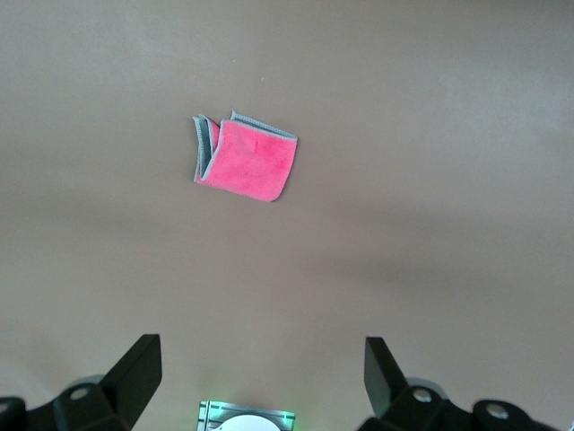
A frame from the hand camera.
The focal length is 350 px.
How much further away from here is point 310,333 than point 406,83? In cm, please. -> 12.0
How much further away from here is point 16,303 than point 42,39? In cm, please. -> 12.0
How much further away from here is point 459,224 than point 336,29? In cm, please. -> 8.3
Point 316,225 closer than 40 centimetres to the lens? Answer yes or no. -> No.
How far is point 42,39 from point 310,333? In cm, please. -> 64.4
